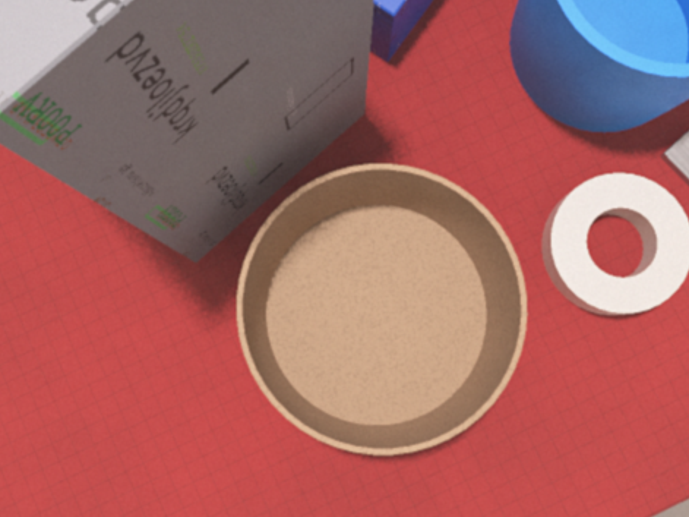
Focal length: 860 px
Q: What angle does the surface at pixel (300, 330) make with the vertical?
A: About 90 degrees
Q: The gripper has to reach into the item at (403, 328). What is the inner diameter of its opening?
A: About 110mm
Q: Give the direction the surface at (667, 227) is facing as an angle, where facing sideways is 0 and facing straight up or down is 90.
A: About 90 degrees
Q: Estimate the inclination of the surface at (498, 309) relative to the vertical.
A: About 6 degrees
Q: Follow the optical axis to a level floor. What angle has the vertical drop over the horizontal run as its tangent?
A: About 84 degrees
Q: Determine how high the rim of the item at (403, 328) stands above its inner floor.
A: About 59mm
